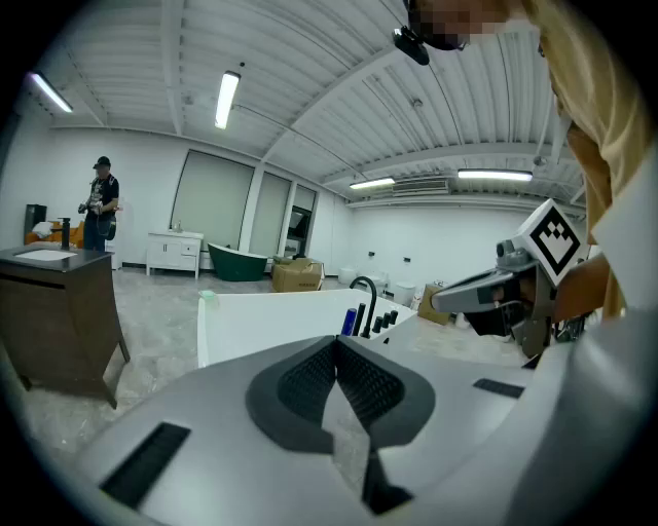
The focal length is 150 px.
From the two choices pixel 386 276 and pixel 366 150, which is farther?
pixel 386 276

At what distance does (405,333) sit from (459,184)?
3.51m

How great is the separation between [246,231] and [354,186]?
2742mm

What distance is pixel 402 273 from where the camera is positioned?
12.786 ft

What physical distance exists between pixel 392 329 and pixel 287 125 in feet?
10.35

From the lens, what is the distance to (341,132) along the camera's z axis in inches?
83.55

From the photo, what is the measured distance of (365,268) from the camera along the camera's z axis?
476.4 cm

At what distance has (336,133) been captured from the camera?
7.109 feet

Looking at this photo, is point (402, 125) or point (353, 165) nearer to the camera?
point (402, 125)

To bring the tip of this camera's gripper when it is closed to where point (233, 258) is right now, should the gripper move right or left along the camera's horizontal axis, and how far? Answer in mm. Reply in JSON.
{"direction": "left", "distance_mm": 1856}

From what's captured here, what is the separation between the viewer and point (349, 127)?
2001mm

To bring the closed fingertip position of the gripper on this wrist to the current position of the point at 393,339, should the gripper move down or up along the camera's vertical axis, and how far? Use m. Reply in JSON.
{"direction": "down", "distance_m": 0.482}

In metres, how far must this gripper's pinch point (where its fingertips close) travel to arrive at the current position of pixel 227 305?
1.03

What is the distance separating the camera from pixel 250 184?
3.17m

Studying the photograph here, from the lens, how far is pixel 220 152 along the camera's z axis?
250.5 centimetres

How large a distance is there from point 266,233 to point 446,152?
13.309 feet

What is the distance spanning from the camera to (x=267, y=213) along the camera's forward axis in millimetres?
3629

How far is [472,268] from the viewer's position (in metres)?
2.69

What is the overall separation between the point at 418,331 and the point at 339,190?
13.641ft

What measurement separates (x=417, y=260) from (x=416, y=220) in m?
1.04

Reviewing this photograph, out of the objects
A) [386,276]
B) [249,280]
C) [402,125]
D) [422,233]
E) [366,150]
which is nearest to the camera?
[402,125]

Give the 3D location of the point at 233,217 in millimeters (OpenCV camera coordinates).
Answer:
(-2252, -1011, 3114)

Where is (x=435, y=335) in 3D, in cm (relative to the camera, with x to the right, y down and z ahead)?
(160.4, 116.2, 205.0)

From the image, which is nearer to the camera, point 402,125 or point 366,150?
point 402,125

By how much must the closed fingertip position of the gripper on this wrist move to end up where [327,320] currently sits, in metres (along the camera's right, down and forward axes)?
(-0.061, 0.499, 1.302)

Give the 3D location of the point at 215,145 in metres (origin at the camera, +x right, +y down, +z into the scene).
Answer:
(-2.511, -2.490, 2.374)

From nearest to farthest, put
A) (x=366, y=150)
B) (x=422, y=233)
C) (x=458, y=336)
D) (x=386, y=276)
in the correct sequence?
(x=458, y=336), (x=366, y=150), (x=422, y=233), (x=386, y=276)
